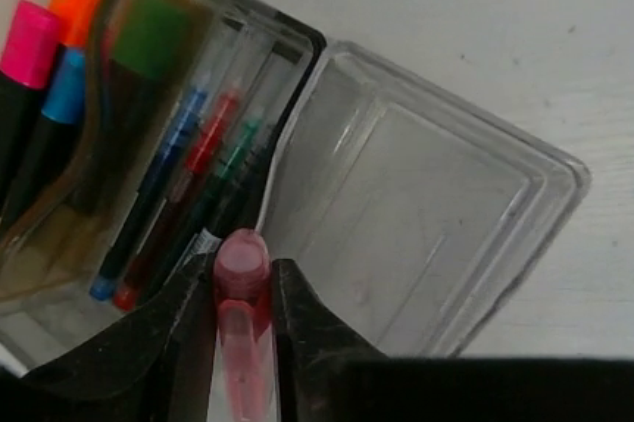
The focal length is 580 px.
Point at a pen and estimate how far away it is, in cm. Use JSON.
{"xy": [219, 49], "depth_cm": 24.5}
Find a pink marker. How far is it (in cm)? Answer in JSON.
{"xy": [241, 265], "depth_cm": 12.8}
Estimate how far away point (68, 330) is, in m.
0.249
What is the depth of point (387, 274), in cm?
23.0
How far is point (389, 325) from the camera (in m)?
0.230
